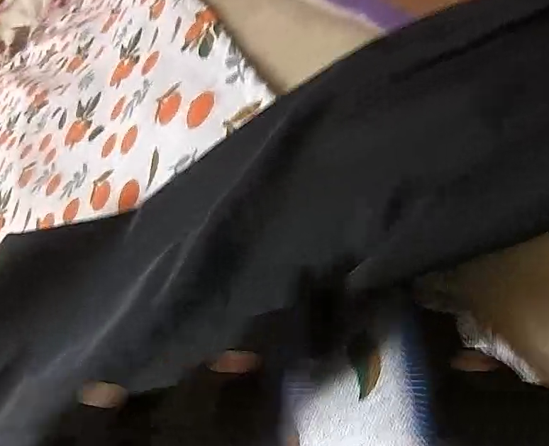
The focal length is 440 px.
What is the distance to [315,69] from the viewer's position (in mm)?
182

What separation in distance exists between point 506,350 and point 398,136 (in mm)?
72

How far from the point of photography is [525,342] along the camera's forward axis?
0.098m

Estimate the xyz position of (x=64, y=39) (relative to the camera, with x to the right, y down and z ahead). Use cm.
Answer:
(-32.6, -25.5, 55.6)

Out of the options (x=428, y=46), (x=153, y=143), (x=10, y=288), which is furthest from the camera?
(x=153, y=143)

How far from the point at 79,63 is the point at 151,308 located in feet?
1.359

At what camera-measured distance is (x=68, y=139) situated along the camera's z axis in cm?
35.8

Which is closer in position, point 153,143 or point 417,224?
point 417,224

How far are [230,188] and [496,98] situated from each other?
9.5 cm

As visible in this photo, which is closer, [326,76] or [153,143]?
[326,76]

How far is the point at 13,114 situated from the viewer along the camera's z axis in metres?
0.509

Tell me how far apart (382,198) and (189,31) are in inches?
8.38

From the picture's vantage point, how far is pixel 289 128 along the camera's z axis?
150mm

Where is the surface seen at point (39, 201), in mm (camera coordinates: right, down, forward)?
(-202, -12, 333)

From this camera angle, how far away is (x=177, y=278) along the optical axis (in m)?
0.152

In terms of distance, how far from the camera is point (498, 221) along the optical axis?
10.4 centimetres

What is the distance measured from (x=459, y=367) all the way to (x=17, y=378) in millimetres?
221

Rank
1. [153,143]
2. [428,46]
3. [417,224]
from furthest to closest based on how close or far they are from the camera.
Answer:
1. [153,143]
2. [428,46]
3. [417,224]

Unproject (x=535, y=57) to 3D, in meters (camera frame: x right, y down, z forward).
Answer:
(0.083, -0.052, 0.114)

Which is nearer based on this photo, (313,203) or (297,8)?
(313,203)

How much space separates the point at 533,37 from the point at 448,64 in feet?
0.105

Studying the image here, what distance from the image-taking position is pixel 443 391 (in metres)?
0.073

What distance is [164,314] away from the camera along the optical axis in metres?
0.154
